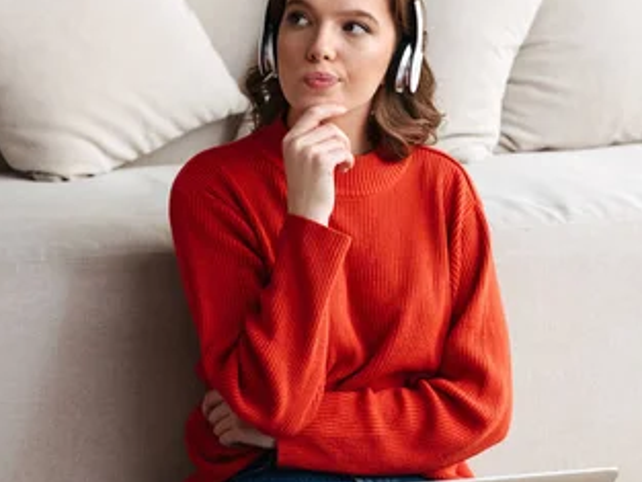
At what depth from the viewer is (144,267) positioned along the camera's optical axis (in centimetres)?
200

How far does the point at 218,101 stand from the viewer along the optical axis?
8.30ft

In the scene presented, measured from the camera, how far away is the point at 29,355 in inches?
77.1

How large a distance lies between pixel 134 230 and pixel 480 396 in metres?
0.51

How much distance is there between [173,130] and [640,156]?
2.34ft

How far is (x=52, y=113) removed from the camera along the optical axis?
7.83 ft

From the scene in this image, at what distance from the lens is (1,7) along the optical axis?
2.38 metres

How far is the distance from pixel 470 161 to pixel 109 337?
778mm

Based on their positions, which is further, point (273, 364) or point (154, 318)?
point (154, 318)

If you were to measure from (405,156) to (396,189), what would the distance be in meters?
0.04

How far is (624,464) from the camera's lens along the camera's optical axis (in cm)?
227

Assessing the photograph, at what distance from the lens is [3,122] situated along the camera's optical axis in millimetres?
2398

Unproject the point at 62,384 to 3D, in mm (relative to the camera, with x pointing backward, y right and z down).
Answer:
(-1978, -303, 168)

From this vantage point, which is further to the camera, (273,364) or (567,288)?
(567,288)

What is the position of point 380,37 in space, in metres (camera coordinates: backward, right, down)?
(-1.77, 0.06, -0.21)

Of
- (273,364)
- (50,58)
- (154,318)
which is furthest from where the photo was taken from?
(50,58)

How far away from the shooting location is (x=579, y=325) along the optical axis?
2.19 metres

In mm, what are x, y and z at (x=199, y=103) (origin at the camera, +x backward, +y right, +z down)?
(-2508, -179, -203)

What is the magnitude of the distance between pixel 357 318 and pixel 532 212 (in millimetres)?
500

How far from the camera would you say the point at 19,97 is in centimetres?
238

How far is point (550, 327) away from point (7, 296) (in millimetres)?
697

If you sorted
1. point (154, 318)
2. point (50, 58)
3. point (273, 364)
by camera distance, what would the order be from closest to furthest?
point (273, 364), point (154, 318), point (50, 58)
